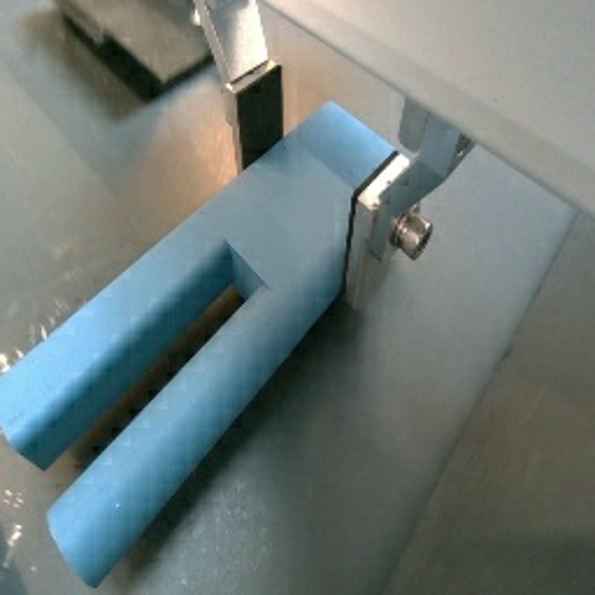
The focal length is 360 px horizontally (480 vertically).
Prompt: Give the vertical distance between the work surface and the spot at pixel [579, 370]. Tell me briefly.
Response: Its height is 27 millimeters.

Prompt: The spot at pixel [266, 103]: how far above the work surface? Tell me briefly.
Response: Its height is 41 millimeters.

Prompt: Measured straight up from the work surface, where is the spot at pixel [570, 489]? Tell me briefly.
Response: Its height is 33 millimeters.

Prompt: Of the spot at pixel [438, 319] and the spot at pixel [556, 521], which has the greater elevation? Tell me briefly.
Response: It's the spot at pixel [556, 521].

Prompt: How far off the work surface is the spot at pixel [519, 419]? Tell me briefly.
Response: It's 19 millimeters up.

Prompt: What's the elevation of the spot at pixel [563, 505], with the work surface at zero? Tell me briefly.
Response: It's 33 millimeters up.

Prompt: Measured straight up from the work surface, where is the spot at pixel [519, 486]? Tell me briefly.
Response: It's 24 millimeters up.

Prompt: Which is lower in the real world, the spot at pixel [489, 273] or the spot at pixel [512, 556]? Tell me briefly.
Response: The spot at pixel [489, 273] is lower.

